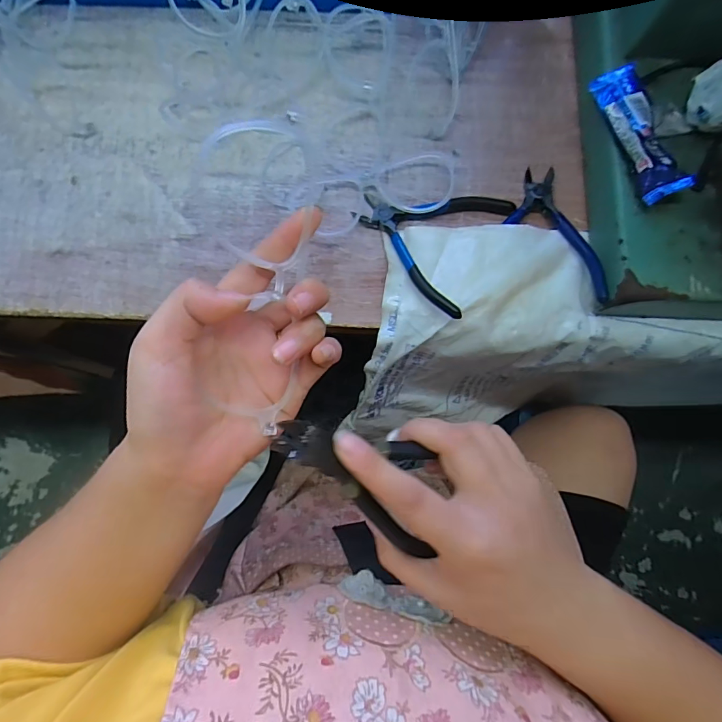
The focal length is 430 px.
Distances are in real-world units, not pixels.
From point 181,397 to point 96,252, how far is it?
228 mm

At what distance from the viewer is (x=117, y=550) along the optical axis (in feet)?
0.705

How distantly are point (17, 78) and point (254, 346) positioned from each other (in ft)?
1.242

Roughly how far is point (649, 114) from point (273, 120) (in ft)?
0.953

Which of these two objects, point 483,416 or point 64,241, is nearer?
point 64,241

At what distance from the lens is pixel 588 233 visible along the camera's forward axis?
35.2 cm

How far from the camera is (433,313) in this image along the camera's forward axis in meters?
0.326

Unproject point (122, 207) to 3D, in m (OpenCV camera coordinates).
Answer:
(-0.194, -0.125, 0.353)

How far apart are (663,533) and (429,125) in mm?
1116

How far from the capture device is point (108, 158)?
0.363 metres

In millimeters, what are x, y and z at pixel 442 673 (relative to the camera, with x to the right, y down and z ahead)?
(40, 156, 216)

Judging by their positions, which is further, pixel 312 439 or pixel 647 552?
pixel 647 552

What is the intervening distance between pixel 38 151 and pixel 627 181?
0.468 m

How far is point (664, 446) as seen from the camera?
3.444 feet

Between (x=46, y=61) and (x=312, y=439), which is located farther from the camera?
(x=46, y=61)

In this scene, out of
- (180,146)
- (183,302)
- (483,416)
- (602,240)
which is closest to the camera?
(183,302)

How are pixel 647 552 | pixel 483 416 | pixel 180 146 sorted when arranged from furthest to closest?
pixel 647 552, pixel 483 416, pixel 180 146

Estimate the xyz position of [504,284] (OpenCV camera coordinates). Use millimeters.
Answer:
(108, -58, 328)

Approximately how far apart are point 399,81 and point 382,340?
230 mm

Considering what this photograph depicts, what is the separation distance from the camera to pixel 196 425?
0.196 meters

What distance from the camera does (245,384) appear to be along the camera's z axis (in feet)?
0.720

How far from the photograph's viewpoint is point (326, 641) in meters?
0.219

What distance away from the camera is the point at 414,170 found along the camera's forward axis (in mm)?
365
